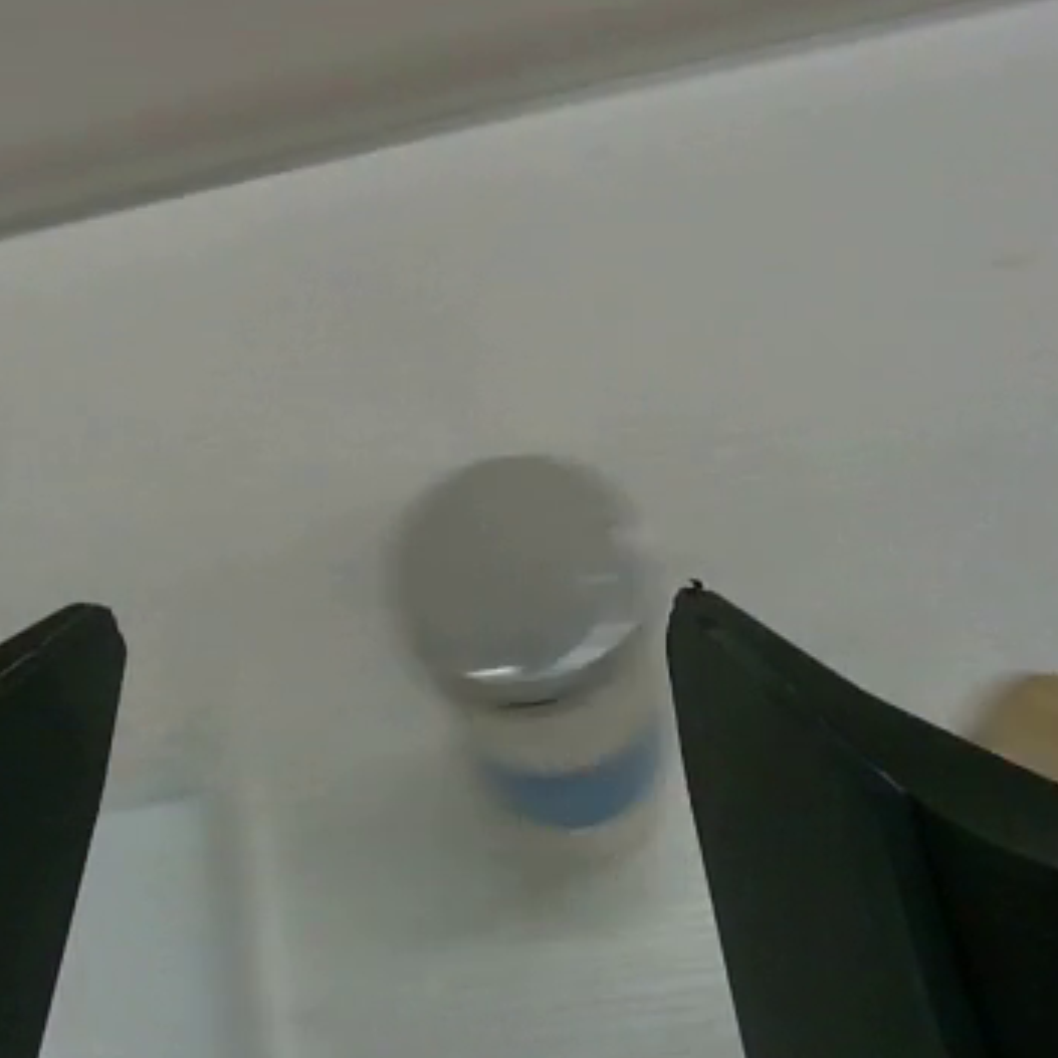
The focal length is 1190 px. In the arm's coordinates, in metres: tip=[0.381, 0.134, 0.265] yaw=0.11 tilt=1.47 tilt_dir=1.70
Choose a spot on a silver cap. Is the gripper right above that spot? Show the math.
Silver cap: at (516, 571)
Where the gripper would land: (610, 997)
Offset right in the image: about 0.003 m
Offset up in the image: about 0.060 m
Image right, in the arm's axes = (cos(yaw), sin(yaw)) = (cos(0.11), sin(0.11)) = (0.994, 0.110)
Image up, in the arm's axes = (-sin(yaw), cos(yaw)) = (-0.110, 0.994)
Move = offset right * image right + offset up * image up = 0.003 * (0.994, 0.110) + 0.060 * (-0.110, 0.994) = (-0.004, 0.060) m
New position = tip + move = (0.381, 0.134) + (-0.004, 0.060) = (0.377, 0.194) m
Distance to move = sqrt((-0.004)^2 + 0.060^2) = 0.060 m
Lined up (within 0.02 m)? 0.060 >= 0.02, so no
